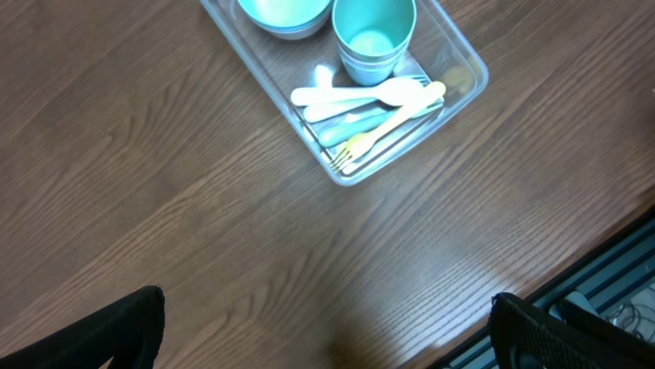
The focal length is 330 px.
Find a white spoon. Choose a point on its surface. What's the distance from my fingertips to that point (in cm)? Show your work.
Where the fingertips would meet: pixel (325, 303), depth ≈ 9.5 cm
White spoon: pixel (396, 90), depth ≈ 39.7 cm
Ahead = object depth - fingertip depth = 39.7 - 9.5 = 30.2 cm
Right of the fingertips ≈ 8.2 cm
Down from the fingertips ≈ -14.7 cm
Distance = √(ahead² + right² + down²) = √(30.2² + 8.2² + (-14.7)²) = 34.6 cm
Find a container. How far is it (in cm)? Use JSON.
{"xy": [290, 65], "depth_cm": 42.8}
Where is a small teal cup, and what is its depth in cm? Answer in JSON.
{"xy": [374, 24], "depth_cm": 37.1}
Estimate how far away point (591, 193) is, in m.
0.405
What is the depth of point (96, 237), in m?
0.442
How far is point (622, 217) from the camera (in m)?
0.403
